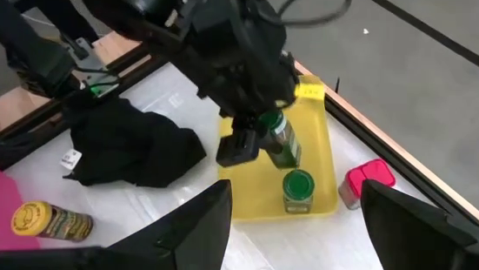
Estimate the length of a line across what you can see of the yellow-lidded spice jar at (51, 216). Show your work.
Real span ~ 4.6 cm
Opposite edges: (50, 236), (53, 205)
Span in pixels = sqrt((53 - 50)**2 + (236 - 205)**2) = 31 px
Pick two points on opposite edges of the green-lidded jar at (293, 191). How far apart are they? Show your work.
Real span ~ 4.0 cm
Opposite edges: (283, 191), (313, 191)
Span in pixels = 313 - 283 = 30 px
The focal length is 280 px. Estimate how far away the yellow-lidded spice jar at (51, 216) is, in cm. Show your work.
Depth = focal length * real span / span in pixels = 280 * 4.6 / 31 = 41.5 cm
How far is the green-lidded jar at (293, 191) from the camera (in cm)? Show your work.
Depth = focal length * real span / span in pixels = 280 * 4.0 / 30 = 37.3 cm
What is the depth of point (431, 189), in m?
0.47
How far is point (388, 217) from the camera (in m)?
0.09
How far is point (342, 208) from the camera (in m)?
0.48
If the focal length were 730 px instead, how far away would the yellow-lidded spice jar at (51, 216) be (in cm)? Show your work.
Depth = focal length * real span / span in pixels = 730 * 4.6 / 31 = 108.3 cm
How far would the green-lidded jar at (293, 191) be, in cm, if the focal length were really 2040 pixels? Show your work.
Depth = focal length * real span / span in pixels = 2040 * 4.0 / 30 = 272.0 cm
